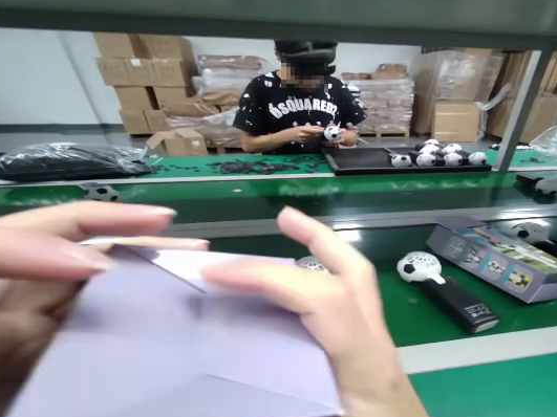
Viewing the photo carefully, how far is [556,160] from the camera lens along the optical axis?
1.20 metres

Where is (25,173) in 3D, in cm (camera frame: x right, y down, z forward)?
(-68.5, -12.2, 110.2)

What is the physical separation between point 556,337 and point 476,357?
0.361ft

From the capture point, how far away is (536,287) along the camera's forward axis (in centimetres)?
36.1

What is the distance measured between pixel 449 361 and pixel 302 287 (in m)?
0.35

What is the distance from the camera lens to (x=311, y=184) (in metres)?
1.39

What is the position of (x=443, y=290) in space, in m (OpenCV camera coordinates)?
(0.214, 0.141, 0.385)

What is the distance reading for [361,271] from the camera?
0.403 ft

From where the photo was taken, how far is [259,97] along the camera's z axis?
133.6cm

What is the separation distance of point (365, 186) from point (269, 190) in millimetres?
489

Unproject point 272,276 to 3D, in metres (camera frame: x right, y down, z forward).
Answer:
(-0.002, 0.026, 0.094)

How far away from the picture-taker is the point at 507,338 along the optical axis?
32.5 centimetres

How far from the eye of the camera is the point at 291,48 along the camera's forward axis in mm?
1063

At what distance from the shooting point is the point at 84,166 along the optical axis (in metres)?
1.11

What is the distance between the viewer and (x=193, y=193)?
125.4 cm
